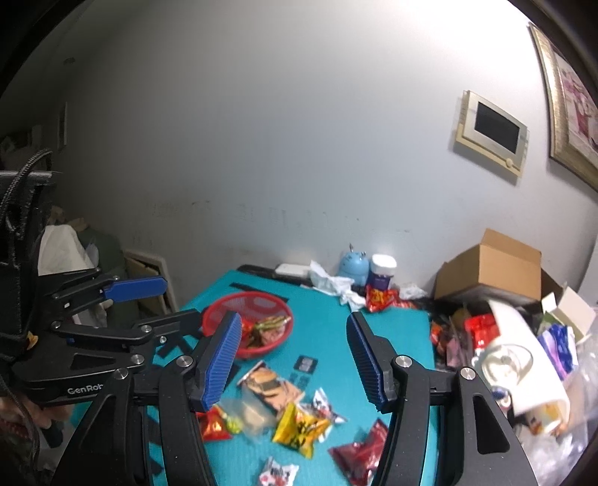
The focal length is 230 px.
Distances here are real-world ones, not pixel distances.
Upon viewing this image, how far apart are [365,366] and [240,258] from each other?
2.407 ft

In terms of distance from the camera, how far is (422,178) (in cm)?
50.3

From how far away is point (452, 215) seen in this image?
1.676ft

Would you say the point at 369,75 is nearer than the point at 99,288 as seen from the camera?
No

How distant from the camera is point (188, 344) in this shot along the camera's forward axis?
1.393ft

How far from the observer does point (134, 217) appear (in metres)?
0.900

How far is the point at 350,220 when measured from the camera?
613 mm

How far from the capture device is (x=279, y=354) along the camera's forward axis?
1.392ft

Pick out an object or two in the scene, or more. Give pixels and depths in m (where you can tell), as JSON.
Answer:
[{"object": "burger-print packet", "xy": [269, 385], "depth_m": 0.336}, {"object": "red mesh basket", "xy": [232, 303]}]

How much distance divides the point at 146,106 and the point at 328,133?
2.480 feet

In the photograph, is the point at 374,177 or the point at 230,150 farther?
the point at 230,150

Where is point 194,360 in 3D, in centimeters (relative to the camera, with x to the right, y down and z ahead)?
(-3.8, 4.0, 7.5)

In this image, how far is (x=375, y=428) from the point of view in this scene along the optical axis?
242mm

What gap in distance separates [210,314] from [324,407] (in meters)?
0.289

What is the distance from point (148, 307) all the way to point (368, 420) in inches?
48.76

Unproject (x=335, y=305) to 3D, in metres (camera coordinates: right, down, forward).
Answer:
(0.103, 0.127, 0.566)

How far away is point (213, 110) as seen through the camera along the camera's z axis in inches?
23.17

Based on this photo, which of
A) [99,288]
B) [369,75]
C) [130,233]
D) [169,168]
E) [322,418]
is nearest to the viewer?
[99,288]
